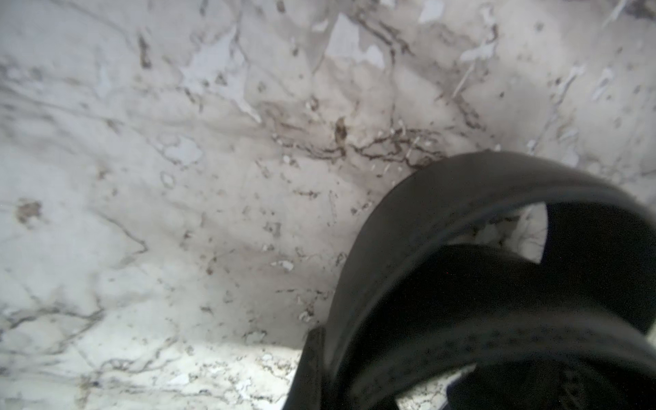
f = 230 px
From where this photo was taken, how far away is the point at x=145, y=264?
2.9 inches
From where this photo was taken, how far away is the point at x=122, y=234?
2.7 inches
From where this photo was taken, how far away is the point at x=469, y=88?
2.9 inches
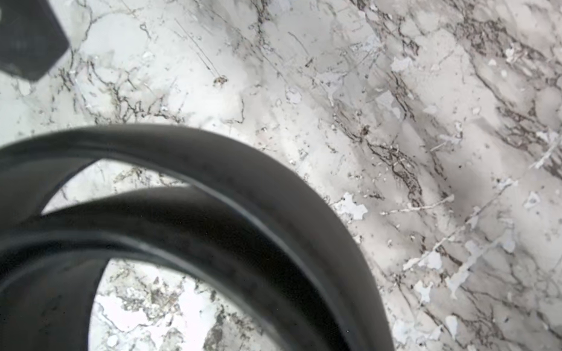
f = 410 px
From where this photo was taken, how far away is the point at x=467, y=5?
9.0 inches
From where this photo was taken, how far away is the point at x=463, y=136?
8.1 inches
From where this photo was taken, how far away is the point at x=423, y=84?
8.6 inches
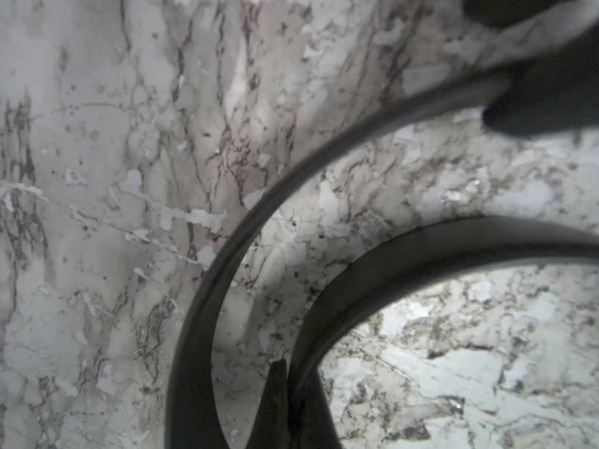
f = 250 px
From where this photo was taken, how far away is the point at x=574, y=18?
3.0 inches
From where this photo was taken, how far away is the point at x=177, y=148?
3.6 inches
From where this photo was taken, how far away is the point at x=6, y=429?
5.1 inches
